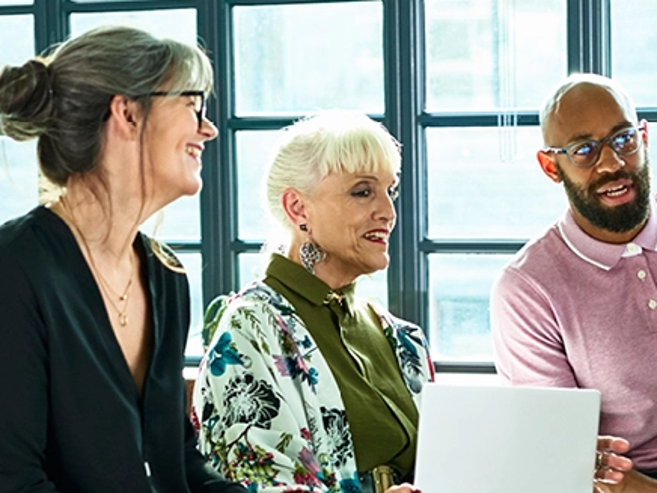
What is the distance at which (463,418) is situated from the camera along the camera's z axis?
7.65 feet

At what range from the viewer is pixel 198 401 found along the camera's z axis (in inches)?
101

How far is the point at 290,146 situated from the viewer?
2.79 metres

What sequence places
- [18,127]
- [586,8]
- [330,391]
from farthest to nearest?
[586,8] > [330,391] > [18,127]

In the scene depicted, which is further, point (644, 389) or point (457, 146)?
point (457, 146)

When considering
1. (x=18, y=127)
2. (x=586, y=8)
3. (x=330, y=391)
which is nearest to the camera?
(x=18, y=127)

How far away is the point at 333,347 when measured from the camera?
2.65 m

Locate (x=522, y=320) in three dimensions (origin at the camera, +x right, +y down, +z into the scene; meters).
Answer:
(0.32, 0.12, 2.94)

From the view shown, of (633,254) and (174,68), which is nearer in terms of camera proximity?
(174,68)

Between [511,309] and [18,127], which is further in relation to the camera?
[511,309]

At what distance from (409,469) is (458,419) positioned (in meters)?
0.36

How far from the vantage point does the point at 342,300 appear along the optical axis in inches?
107

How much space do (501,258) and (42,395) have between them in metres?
2.56

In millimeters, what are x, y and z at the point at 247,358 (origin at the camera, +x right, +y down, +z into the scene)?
(-114, 158, 2537)

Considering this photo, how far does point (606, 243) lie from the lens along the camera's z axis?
294cm

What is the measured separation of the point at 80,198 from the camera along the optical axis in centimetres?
213

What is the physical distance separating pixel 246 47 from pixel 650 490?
2140mm

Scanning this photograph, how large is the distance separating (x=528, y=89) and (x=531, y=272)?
148cm

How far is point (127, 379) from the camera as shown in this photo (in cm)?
210

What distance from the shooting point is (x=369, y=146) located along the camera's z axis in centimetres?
277

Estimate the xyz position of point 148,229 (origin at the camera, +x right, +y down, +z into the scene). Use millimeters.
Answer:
(-246, -23, 2446)

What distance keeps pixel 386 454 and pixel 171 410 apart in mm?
528

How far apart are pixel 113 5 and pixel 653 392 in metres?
2.22
